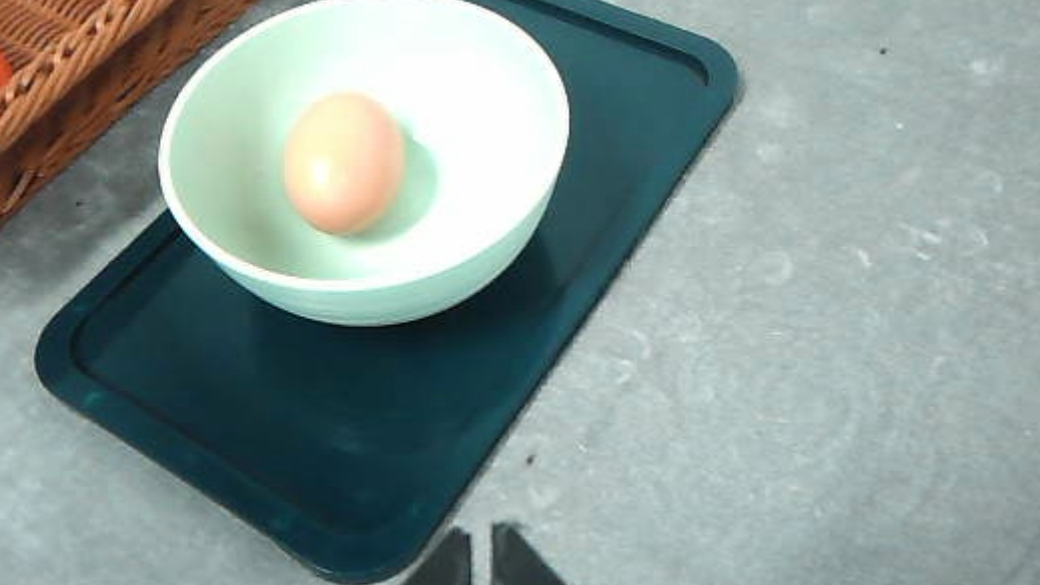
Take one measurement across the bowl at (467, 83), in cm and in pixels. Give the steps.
Real size ~ 12.6 cm
Edges: (182, 91), (543, 212)
Size in pixels = sqrt((543 - 182)**2 + (212 - 91)**2) = 381 px
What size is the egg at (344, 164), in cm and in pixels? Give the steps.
Real size ~ 5.2 cm
Edges: (344, 93), (344, 233)
Size in pixels = 233 - 93 = 140 px
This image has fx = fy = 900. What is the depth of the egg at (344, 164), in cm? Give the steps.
Depth = focal length * real size / size in pixels = 900 * 5.2 / 140 = 33.4 cm
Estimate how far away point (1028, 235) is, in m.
0.33
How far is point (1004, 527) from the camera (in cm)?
27.8
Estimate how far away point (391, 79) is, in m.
0.35
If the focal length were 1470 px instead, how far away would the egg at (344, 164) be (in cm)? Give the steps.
Depth = focal length * real size / size in pixels = 1470 * 5.2 / 140 = 54.6 cm
